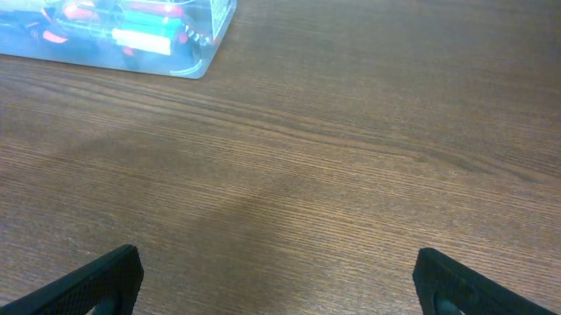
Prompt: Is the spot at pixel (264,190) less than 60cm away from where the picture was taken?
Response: yes

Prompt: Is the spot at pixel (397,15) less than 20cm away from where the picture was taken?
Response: no

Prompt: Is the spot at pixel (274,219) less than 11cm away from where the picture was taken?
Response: no

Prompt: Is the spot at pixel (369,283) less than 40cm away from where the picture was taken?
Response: yes

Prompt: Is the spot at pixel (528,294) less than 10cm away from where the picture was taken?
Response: no

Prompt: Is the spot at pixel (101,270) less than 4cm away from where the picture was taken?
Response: no

